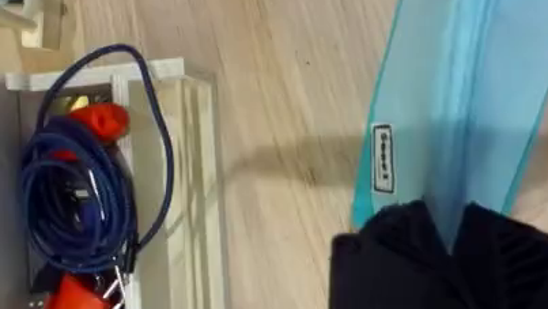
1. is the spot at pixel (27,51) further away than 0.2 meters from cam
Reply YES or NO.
YES
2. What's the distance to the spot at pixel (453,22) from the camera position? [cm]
About 19.3 centimeters from the camera.
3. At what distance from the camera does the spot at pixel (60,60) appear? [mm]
341 millimeters.
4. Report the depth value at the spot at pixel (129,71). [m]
Somewhere near 0.278 meters.
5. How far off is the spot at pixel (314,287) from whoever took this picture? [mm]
About 286 millimeters from the camera.
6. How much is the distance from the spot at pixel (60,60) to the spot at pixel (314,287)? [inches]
Roughly 8.7 inches.
